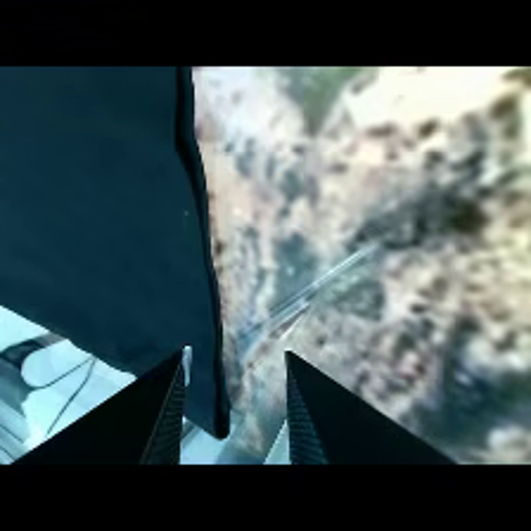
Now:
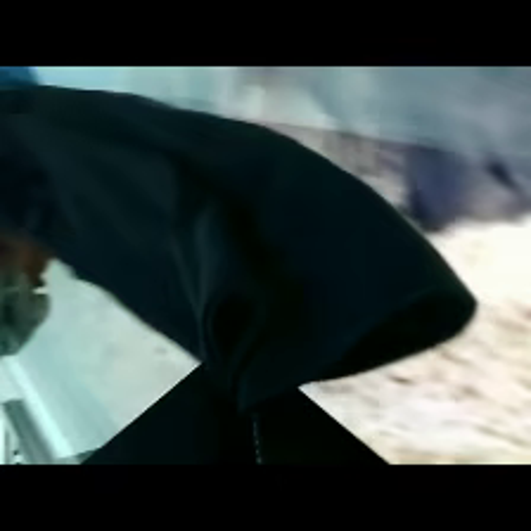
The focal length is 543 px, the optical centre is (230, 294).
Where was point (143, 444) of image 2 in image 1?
on the gripper
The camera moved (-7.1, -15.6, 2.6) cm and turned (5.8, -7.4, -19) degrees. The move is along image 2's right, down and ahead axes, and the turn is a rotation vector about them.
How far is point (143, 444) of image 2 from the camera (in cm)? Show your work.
Same point in image 1: it moves with the camera, so can't triangulate
Depth by eye ≈ 14.6 cm
